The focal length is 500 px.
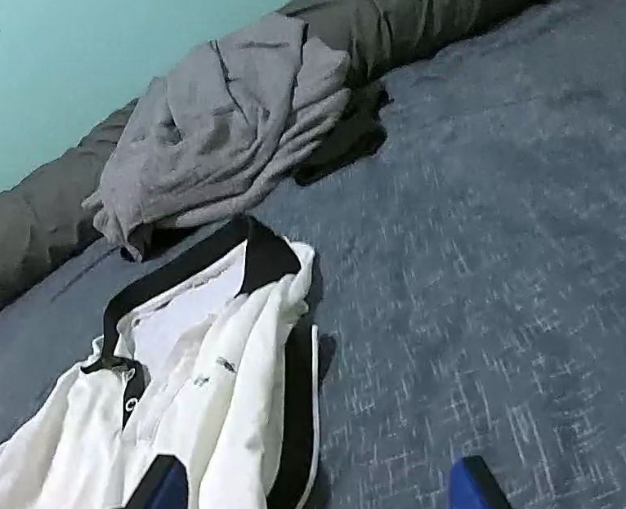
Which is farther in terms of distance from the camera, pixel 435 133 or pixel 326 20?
pixel 326 20

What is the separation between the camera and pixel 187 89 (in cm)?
80.0

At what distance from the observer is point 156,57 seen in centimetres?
105.4

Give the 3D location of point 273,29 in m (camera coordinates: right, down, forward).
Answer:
(-0.069, -0.401, 0.824)

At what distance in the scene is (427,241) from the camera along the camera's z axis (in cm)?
33.7

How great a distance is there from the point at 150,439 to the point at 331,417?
0.131 metres

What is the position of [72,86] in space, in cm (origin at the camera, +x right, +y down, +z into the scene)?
(-57.6, -42.9, 107.9)

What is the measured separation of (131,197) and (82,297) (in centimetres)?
18.1

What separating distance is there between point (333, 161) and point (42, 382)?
0.430 metres

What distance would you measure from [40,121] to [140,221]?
0.727m

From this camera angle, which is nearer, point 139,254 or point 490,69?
point 490,69

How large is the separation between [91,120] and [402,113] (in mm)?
853

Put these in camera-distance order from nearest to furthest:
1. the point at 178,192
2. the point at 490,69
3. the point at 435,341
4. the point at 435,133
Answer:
the point at 435,341, the point at 435,133, the point at 490,69, the point at 178,192

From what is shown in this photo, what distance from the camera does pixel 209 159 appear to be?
0.647 m

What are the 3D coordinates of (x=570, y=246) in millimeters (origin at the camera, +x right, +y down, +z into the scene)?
(142, -9, 255)

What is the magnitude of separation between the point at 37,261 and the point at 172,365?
2.477 feet

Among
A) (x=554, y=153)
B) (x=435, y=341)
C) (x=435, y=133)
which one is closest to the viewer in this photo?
(x=435, y=341)

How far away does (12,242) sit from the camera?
0.934 metres

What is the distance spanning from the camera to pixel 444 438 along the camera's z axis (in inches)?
8.06

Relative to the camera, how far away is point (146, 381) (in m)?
0.379

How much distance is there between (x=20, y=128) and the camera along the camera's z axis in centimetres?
112.3

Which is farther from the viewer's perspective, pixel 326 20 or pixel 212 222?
pixel 326 20

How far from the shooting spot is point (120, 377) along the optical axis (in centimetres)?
40.9
